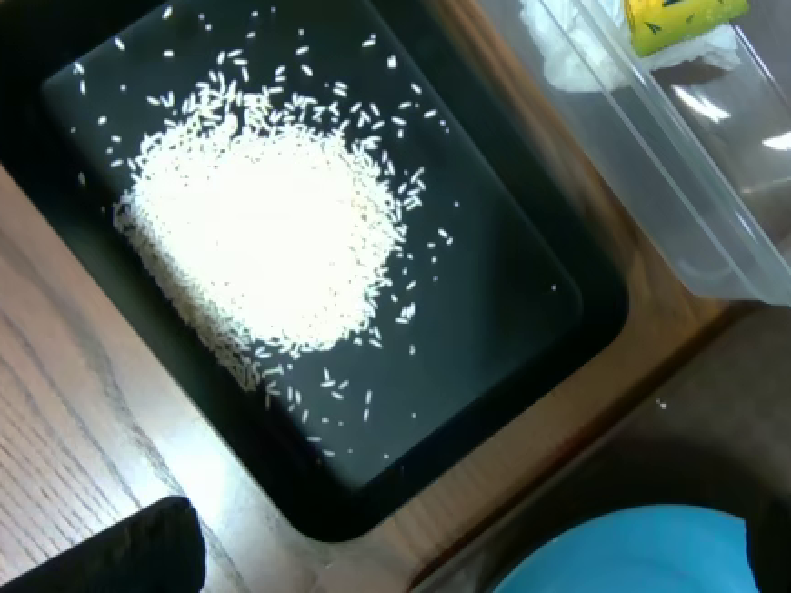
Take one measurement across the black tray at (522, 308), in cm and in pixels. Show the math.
Physical size ≈ 20.4 cm
Edges: (124, 312), (453, 51)
Size in pixels = √((453 - 124)² + (312 - 51)²) = 420 px
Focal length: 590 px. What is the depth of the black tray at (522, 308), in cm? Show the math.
Depth = focal length · physical size / size in pixels = 590 · 20.4 / 420 = 28.7 cm
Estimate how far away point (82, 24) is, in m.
0.272
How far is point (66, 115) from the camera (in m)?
0.279
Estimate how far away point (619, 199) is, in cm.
31.7
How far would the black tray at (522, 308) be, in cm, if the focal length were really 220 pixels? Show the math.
Depth = focal length · physical size / size in pixels = 220 · 20.4 / 420 = 10.7 cm
